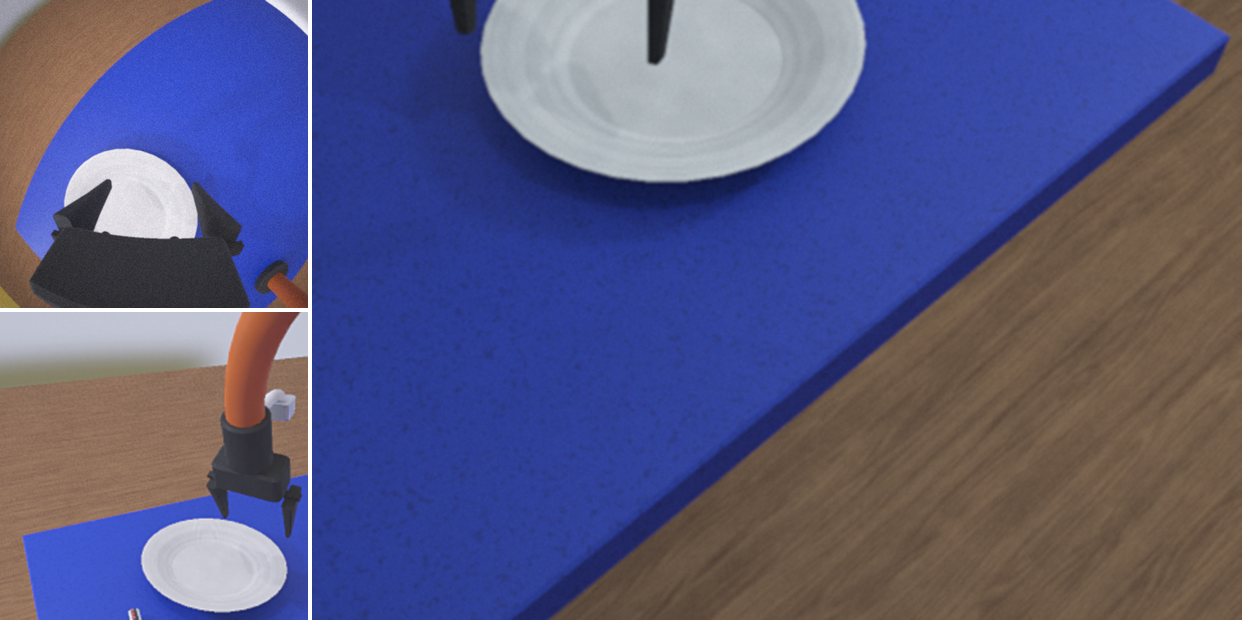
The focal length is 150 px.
Operator: What is the distance between the camera and the plate at pixel <137, 195>? Report lengths in m.
Robot: 0.201 meters
Operator: Depth estimate for the spot at pixel <264, 175>, please. Report lengths in m.
Robot: 0.199 meters
Operator: What's the z-distance of the spot at pixel <93, 26> from the camera? Report lengths in m.
Robot: 1.287 meters
Operator: Could you check which is nearer to the camera, the spot at pixel <181, 234> or the spot at pixel <0, 146>?
Robot: the spot at pixel <181, 234>
Operator: what's the real distance the spot at pixel <159, 59> to the plate at pixel <137, 195>
Report lengths in m.
Robot: 0.227 meters
Operator: If I'm looking through this camera, how far away is the spot at pixel <200, 143>? Report lengths in m.
Robot: 0.208 meters
Operator: Find the distance between the spot at pixel <159, 59> and the camera. Report lengths in m.
Robot: 0.224 meters
